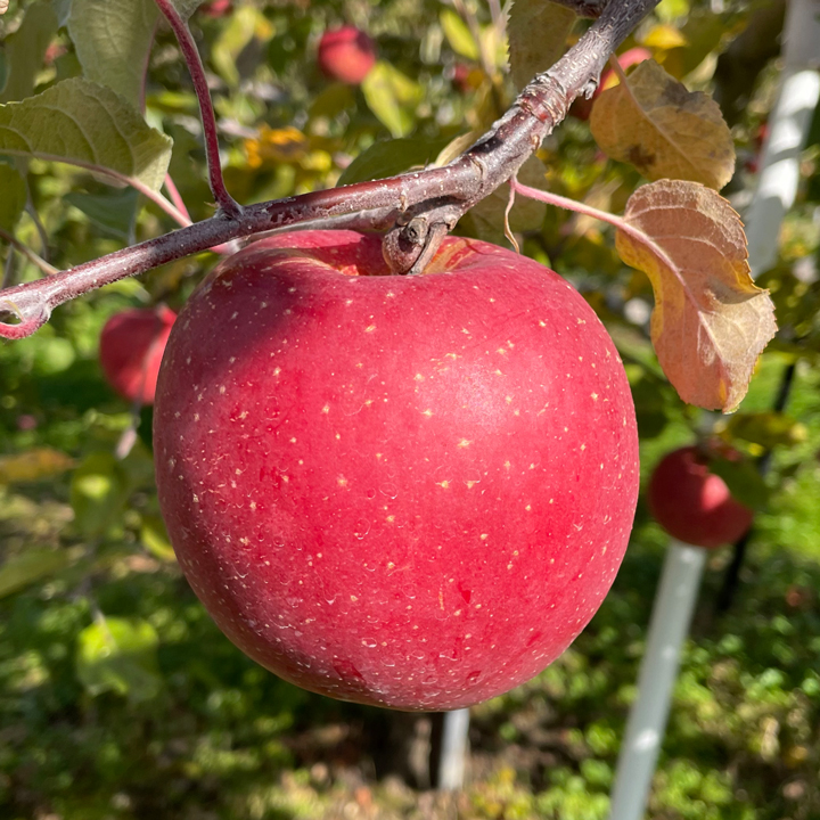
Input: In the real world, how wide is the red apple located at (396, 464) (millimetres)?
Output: 89 millimetres
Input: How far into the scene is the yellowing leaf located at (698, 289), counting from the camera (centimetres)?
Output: 23.2 centimetres
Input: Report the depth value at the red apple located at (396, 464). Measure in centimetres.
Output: 21.3 centimetres
